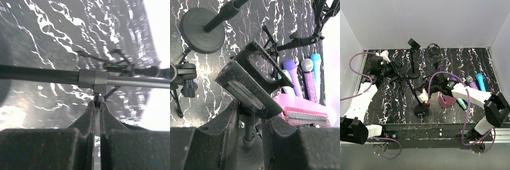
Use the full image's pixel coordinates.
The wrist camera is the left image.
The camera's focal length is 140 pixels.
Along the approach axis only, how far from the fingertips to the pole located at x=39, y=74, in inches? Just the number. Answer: 0.8
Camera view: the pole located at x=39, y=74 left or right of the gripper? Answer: left
